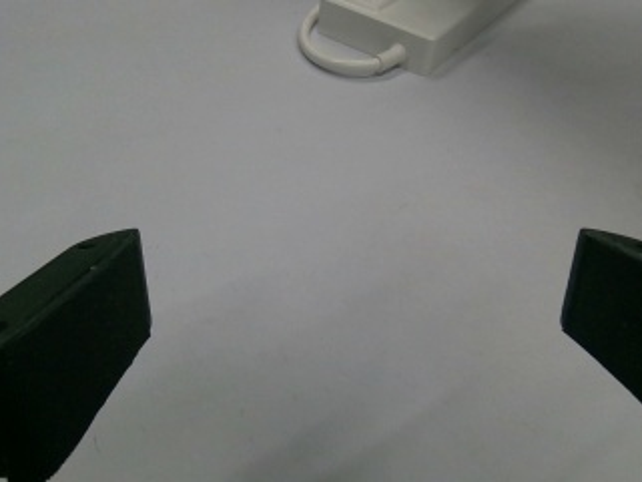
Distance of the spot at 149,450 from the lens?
The spot at 149,450 sits about 132 millimetres away.
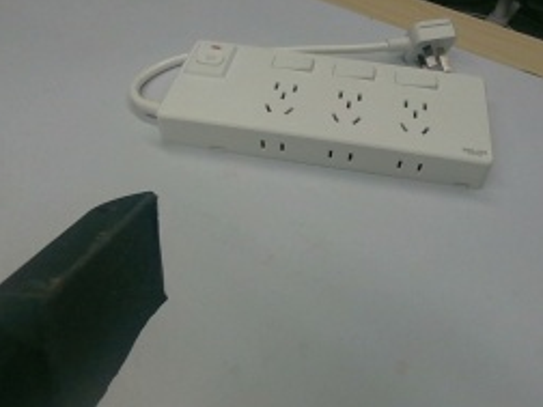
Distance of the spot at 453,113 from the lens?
The spot at 453,113 sits about 296 millimetres away.
